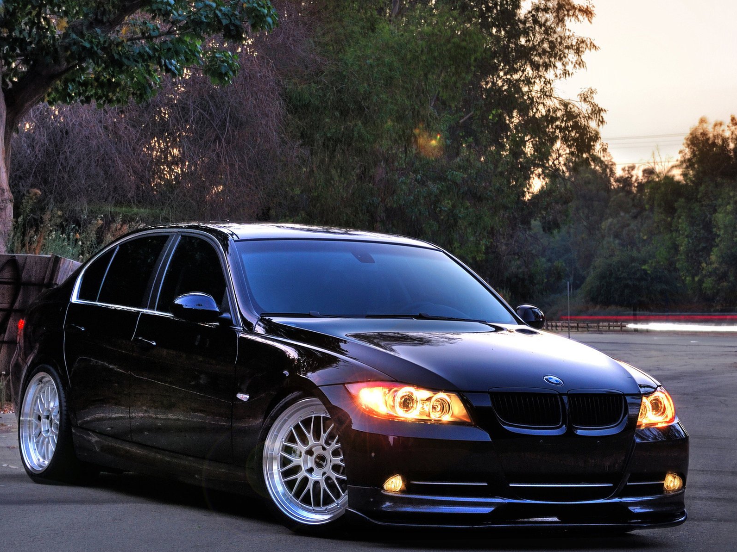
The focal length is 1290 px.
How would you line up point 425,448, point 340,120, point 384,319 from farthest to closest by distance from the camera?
point 340,120
point 384,319
point 425,448

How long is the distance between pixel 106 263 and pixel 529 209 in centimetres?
4847

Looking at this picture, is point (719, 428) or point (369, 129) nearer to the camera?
point (719, 428)

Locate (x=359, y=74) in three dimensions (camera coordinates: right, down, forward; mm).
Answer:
(-246, -5606, 35874)

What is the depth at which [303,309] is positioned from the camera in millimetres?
6977

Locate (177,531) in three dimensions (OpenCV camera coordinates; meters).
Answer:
(-0.94, 1.26, 6.30)

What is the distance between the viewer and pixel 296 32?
34.9 metres

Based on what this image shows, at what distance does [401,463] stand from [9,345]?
26.4 feet

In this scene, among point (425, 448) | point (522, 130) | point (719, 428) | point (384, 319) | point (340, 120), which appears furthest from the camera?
point (522, 130)

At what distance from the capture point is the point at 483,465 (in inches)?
231

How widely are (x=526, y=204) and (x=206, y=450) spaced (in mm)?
49724

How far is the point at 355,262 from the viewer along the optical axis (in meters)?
7.50

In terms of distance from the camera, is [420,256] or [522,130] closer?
[420,256]

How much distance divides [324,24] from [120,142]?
46.3 feet

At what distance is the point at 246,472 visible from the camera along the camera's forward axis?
6491 millimetres

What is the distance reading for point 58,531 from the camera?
628 centimetres

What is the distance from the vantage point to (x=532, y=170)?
5251cm

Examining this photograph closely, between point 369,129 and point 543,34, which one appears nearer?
point 369,129

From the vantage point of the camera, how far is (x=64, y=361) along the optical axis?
8141 millimetres

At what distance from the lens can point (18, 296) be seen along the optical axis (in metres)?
12.9

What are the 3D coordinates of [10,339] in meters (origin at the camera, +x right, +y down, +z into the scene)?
(-3.62, 0.65, 12.95)

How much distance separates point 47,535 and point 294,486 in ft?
3.98

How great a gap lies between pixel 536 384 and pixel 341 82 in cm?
2973
